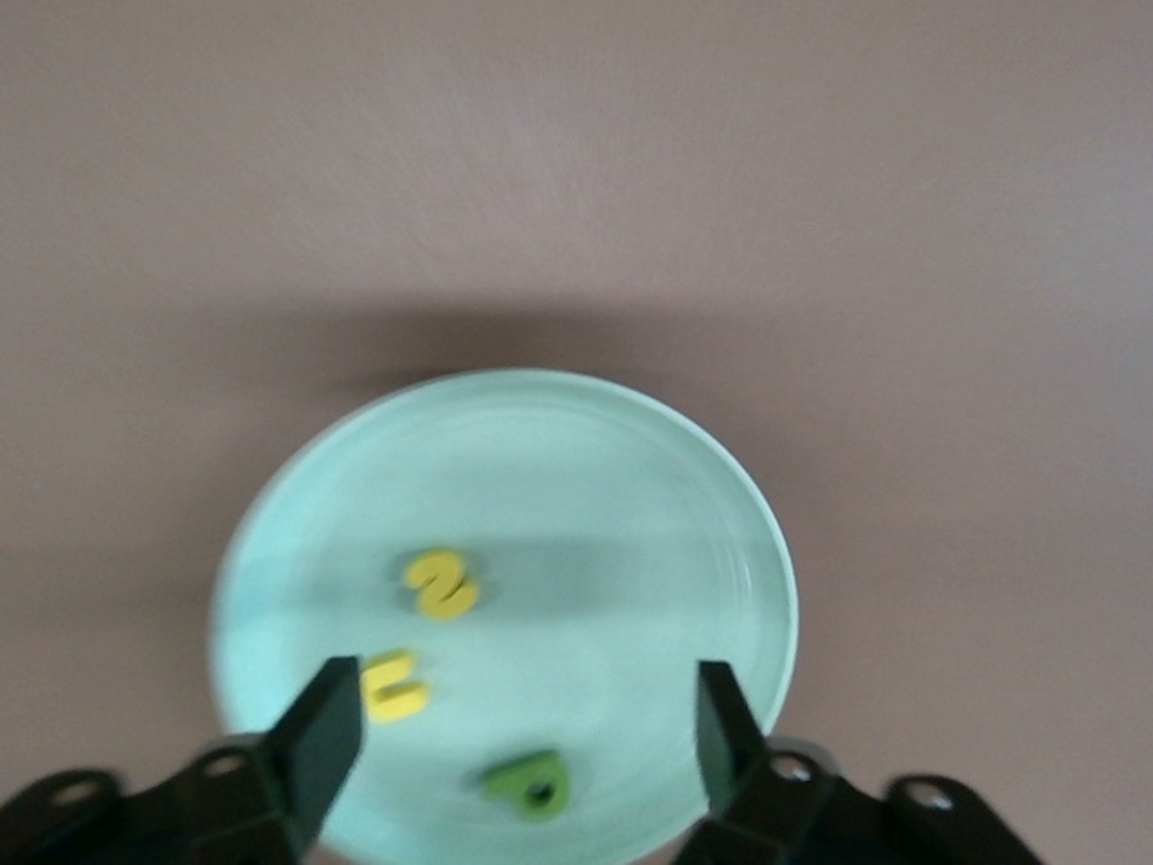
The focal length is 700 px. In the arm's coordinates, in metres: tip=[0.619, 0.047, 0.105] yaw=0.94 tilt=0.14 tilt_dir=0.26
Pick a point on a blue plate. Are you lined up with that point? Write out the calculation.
Blue plate: pixel (618, 541)
Going straight down, the gripper lands at: (520, 542)
Error right in the image ≈ 0.037 m
Error up in the image ≈ -0.001 m
Image right, in the arm's axes = (cos(yaw), sin(yaw)) = (cos(0.94), sin(0.94)) = (0.590, 0.808)
Image up, in the arm's axes = (-sin(yaw), cos(yaw)) = (-0.808, 0.590)
Move = error right × image right + error up × image up = 0.037 × (0.590, 0.808) + (-0.001) × (-0.808, 0.590) = (0.023, 0.029) m
New position = tip + move = (0.619, 0.047) + (0.023, 0.029) = (0.642, 0.076) m
Distance to move = √(0.023² + 0.029²) = 0.037 m
Lined up (within 0.02 m)? 0.037 ≥ 0.02, so no
